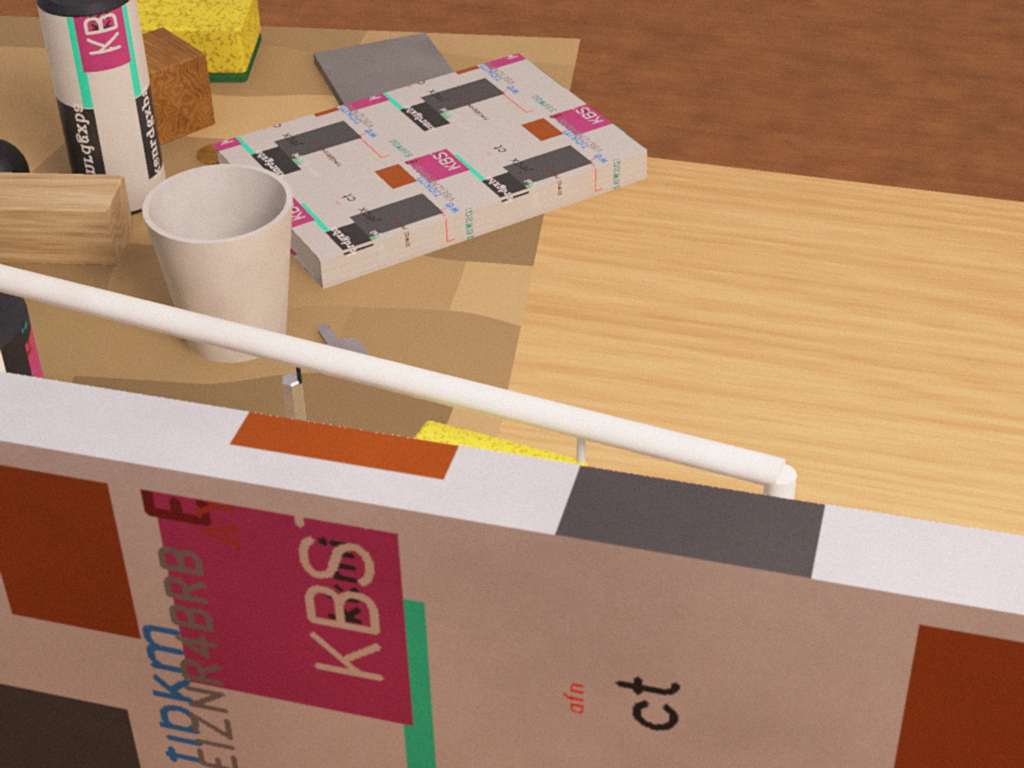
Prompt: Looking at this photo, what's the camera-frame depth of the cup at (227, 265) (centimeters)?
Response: Roughly 85.0 cm.

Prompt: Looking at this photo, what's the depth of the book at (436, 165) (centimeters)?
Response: 101.3 cm or so.

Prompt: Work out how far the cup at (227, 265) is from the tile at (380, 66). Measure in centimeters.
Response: About 32.8 cm apart.

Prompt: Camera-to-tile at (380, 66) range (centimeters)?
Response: 113.7 cm, roughly.

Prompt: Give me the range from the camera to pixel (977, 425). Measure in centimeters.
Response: Maybe 84.6 cm.

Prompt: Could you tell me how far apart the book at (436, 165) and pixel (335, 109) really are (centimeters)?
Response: I get 9.5 cm.

